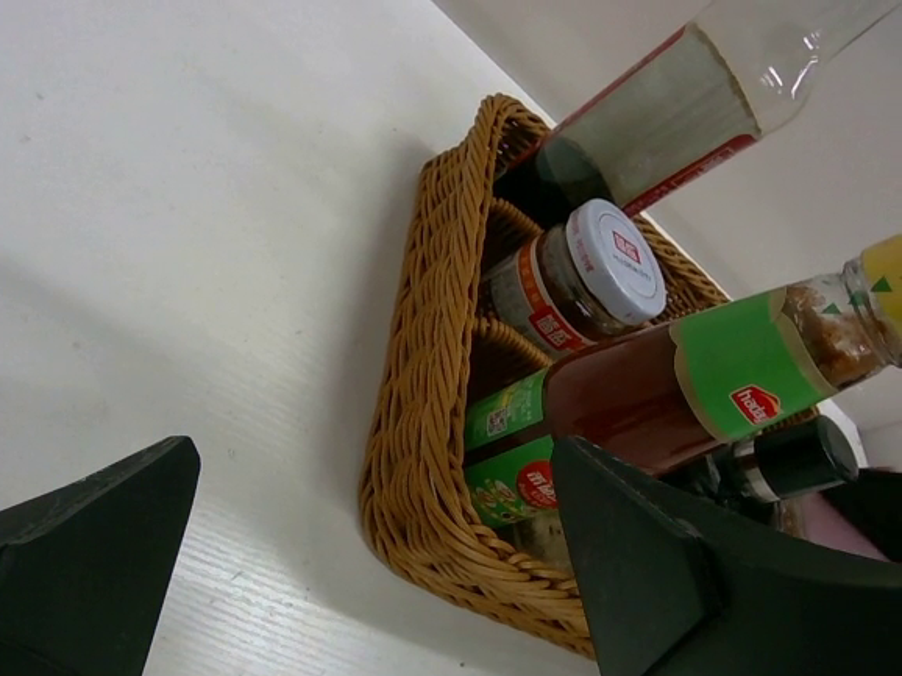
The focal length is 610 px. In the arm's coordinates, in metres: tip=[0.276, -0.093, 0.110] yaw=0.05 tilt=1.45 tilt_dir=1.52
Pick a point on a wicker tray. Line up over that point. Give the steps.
Wicker tray: at (422, 523)
Spot straight below the gripper: (204, 542)
Error right in the picture ≈ 0.067 m
Error up in the picture ≈ 0.010 m
Picture right, in the arm's axes = (cos(yaw), sin(yaw)) = (cos(0.05), sin(0.05)) = (0.999, 0.050)
Picture up, in the arm's axes = (-sin(yaw), cos(yaw)) = (-0.050, 0.999)
Move = error right * picture right + error up * picture up = 0.067 * (0.999, 0.050) + 0.010 * (-0.050, 0.999) = (0.066, 0.013) m
New position = tip + move = (0.276, -0.093) + (0.066, 0.013) = (0.342, -0.080) m
Distance to move = sqrt(0.066^2 + 0.013^2) = 0.067 m
Lined up already (within 0.02 m)? 0.067 >= 0.02, so no
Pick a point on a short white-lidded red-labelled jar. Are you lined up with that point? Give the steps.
Short white-lidded red-labelled jar: at (584, 281)
Spot straight below the gripper: (204, 542)
Error right in the picture ≈ 0.113 m
Error up in the picture ≈ 0.112 m
Picture right, in the arm's axes = (cos(yaw), sin(yaw)) = (cos(0.05), sin(0.05)) = (0.999, 0.050)
Picture up, in the arm's axes = (-sin(yaw), cos(yaw)) = (-0.050, 0.999)
Move = error right * picture right + error up * picture up = 0.113 * (0.999, 0.050) + 0.112 * (-0.050, 0.999) = (0.107, 0.118) m
New position = tip + move = (0.276, -0.093) + (0.107, 0.118) = (0.383, 0.025) m
Distance to move = sqrt(0.107^2 + 0.118^2) = 0.159 m
Lined up (within 0.02 m)? 0.159 >= 0.02, so no
